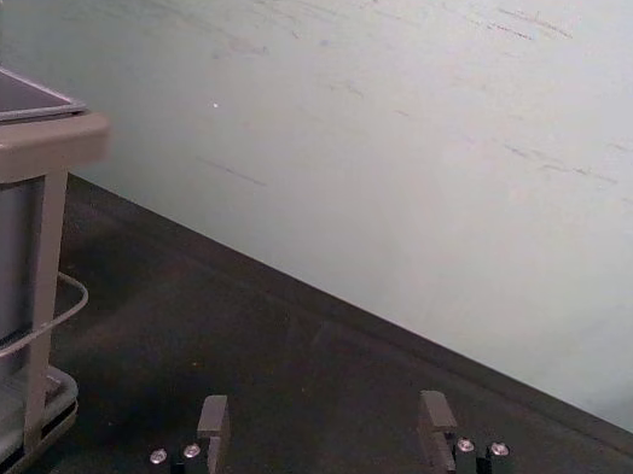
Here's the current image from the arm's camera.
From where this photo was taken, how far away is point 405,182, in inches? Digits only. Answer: 26.6
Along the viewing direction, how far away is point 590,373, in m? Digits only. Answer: 0.706
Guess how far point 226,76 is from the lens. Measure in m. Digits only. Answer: 0.688
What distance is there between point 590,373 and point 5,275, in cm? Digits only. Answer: 76.5
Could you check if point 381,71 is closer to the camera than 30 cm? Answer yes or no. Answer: No
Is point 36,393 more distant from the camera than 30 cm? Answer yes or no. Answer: No
